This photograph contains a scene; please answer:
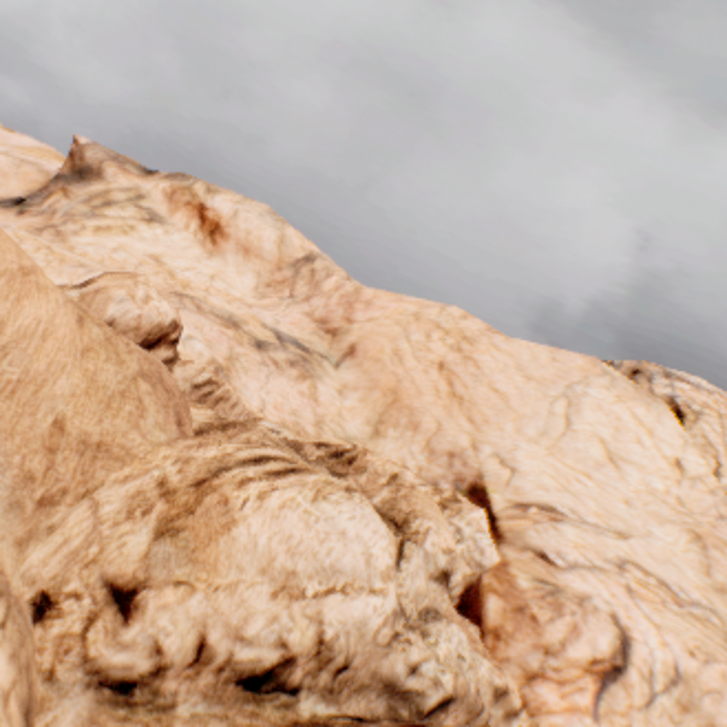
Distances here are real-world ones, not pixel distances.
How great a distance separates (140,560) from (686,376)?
8062 cm

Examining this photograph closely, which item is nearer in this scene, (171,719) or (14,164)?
(171,719)

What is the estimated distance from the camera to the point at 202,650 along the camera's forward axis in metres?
9.11

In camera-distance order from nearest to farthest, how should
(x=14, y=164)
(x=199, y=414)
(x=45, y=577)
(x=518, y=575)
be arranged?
(x=45, y=577), (x=199, y=414), (x=518, y=575), (x=14, y=164)

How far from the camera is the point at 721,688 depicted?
651 inches

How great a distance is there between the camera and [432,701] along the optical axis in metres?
10.1

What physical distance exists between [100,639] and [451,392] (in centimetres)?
1718

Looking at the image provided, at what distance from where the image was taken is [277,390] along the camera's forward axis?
22.9m

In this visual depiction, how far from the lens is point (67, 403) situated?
10.1 meters

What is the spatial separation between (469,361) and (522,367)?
175 centimetres

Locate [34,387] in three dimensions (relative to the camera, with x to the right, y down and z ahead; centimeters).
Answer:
(-478, 37, 963)

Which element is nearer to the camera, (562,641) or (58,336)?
(58,336)

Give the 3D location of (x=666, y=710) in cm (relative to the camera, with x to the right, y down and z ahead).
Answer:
(587, 692, 1633)

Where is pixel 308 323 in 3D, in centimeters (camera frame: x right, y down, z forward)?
(-242, -168, 2908)

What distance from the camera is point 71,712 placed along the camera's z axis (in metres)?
8.67

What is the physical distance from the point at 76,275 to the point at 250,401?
6306 millimetres

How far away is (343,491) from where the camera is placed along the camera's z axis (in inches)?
417

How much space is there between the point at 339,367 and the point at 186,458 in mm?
15880

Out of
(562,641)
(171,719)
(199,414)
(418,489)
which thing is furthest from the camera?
(562,641)

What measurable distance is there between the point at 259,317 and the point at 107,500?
684 inches

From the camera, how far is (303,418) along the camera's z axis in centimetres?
2255

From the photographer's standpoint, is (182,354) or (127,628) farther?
(182,354)

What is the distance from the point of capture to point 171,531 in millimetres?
10116
